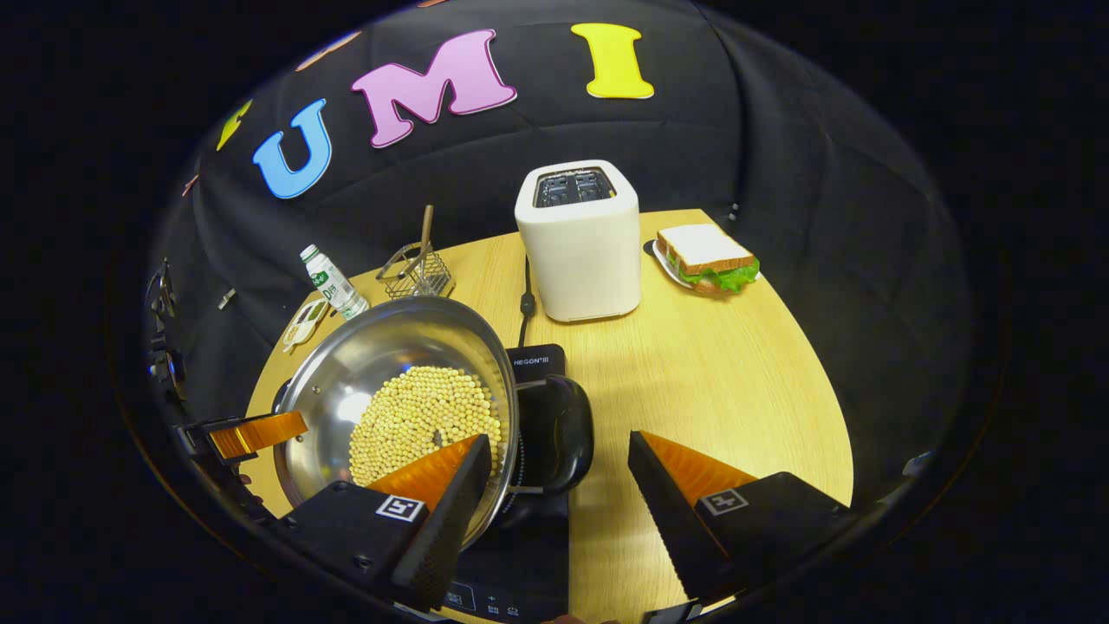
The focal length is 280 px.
Operator: How wide does the white toaster at x=579, y=243 measure? Tell me briefly.
Robot: The span of the white toaster at x=579, y=243 from edge to edge is 4.5 inches.
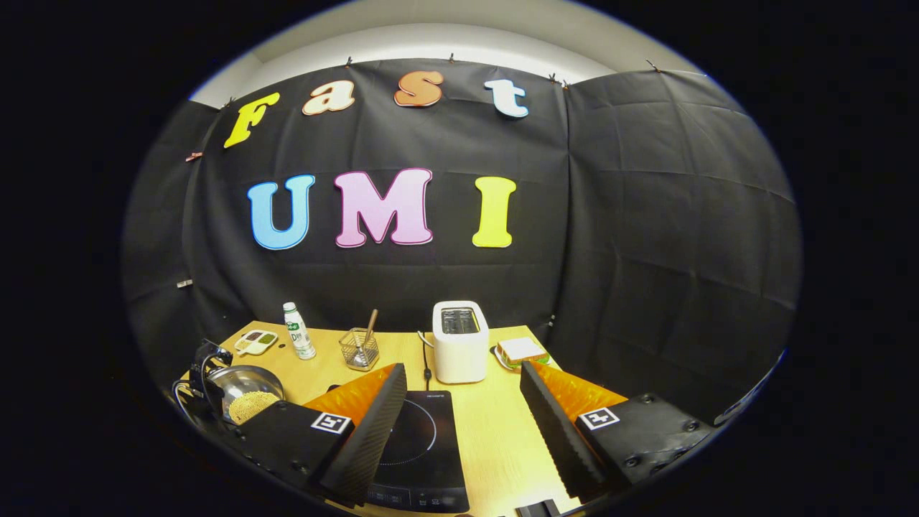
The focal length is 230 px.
Operator: How wide does the toaster at x=459, y=341 measure? Tell me briefly.
Robot: The span of the toaster at x=459, y=341 from edge to edge is 4.7 inches.
